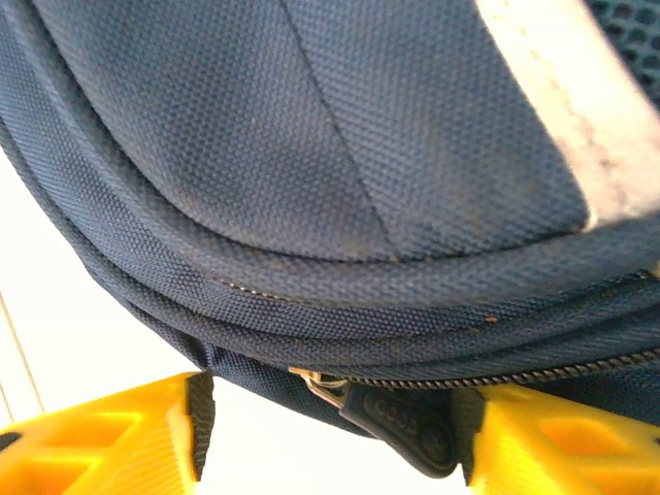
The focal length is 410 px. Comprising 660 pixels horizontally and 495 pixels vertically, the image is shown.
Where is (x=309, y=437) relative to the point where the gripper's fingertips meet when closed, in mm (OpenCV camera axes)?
(-8, 41, 64)

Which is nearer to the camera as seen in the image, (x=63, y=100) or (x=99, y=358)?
(x=63, y=100)

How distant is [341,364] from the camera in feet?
0.23

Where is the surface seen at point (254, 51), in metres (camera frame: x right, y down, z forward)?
(-0.010, -0.028, 0.057)

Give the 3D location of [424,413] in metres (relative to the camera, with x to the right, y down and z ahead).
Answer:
(0.021, 0.036, 0.086)

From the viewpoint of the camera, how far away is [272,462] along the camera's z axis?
164 mm

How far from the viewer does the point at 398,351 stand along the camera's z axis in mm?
65

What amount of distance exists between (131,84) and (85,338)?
203 millimetres

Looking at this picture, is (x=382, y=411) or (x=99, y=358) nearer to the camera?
(x=382, y=411)

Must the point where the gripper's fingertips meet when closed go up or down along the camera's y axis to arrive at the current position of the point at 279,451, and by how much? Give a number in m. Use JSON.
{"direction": "down", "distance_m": 0.049}

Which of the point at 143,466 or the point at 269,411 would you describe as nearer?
the point at 143,466

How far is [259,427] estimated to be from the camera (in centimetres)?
16.7

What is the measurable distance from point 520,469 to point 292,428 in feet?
0.37

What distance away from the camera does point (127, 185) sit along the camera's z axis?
6.1 centimetres

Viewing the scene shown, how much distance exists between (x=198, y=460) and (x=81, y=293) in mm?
173

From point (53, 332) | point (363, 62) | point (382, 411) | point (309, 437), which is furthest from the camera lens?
point (53, 332)

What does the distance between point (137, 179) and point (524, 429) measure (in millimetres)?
73

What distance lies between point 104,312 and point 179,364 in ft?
0.19

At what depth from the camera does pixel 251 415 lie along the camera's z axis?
0.17 meters

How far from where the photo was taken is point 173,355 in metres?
0.19

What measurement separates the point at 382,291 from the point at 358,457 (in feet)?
0.39

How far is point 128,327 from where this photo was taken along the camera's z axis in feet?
0.67

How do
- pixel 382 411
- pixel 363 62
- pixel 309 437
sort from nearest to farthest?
pixel 363 62, pixel 382 411, pixel 309 437

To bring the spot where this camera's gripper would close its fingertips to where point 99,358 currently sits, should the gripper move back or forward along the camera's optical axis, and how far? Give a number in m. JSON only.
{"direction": "forward", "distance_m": 0.117}

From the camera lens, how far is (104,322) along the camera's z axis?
21.1 centimetres

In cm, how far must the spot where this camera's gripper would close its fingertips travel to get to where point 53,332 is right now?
20.9

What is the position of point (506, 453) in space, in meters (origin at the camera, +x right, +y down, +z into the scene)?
(0.030, 0.035, 0.067)
